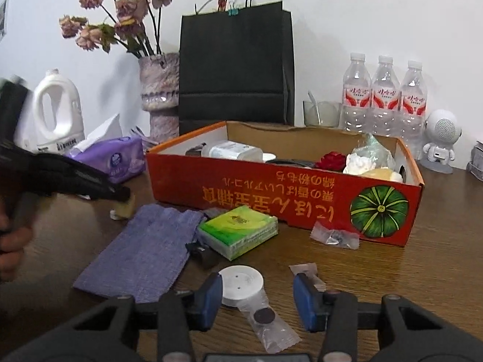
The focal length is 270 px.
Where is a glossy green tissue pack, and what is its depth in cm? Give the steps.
Location: (239, 231)
Opposite edges: (209, 244), (270, 216)
Size in the image = sqrt((270 - 209)^2 + (244 - 216)^2) = 67 px
True size: about 6.7 cm
Distance = focal length * true size / size in the image = 270 * 6.7 / 67 = 27.0 cm
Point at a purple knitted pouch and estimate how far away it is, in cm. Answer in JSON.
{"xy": [146, 250], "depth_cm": 24.5}
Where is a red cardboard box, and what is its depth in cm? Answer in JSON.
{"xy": [283, 192], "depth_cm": 27.5}
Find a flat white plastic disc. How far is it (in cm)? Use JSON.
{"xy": [241, 284], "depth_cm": 20.5}
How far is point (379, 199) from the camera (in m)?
0.239
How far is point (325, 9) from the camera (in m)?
0.467
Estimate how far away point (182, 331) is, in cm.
6.8
